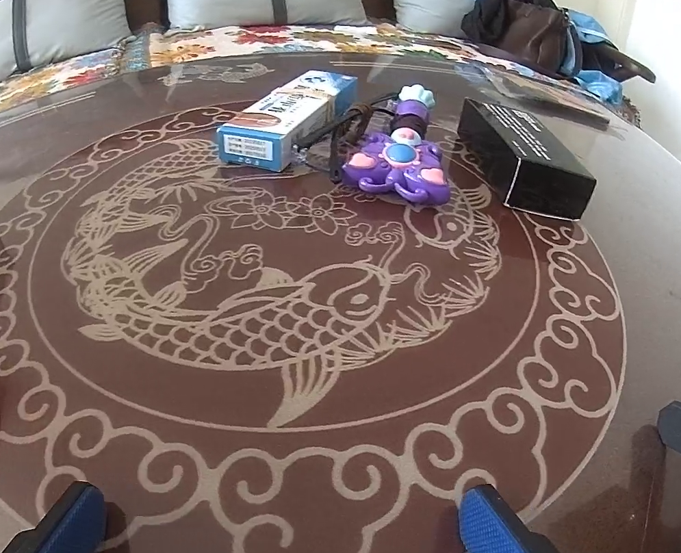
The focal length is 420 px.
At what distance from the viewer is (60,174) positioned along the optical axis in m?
0.229

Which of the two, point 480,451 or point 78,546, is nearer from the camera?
point 78,546

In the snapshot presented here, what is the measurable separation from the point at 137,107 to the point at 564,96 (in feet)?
1.717

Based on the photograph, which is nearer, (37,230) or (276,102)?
(37,230)

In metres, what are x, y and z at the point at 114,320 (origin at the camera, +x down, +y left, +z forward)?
(0.014, 0.085, 0.143)

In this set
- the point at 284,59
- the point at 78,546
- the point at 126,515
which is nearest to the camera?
the point at 78,546

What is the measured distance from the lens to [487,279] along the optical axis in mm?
184

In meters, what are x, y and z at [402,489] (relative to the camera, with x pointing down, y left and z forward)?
(0.060, -0.020, 0.110)

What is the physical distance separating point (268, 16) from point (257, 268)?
1.102 metres

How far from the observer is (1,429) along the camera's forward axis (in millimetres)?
103

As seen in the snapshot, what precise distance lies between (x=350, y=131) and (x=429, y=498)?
215mm

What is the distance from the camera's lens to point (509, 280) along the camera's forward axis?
0.186 m

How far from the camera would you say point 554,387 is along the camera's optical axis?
145mm

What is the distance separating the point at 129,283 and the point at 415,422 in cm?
12.4

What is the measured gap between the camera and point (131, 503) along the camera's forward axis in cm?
9.5

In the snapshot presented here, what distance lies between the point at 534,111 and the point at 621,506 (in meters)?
0.431

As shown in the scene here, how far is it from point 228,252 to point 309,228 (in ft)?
0.129

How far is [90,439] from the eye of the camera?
10.7 centimetres

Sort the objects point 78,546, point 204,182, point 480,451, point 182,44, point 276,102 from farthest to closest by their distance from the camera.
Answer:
point 182,44 > point 276,102 > point 204,182 > point 480,451 > point 78,546

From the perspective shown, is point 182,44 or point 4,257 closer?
point 4,257

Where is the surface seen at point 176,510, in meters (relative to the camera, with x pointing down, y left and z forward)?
(0.063, 0.044, 0.096)

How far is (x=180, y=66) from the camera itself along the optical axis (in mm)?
422

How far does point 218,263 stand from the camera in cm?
17.1
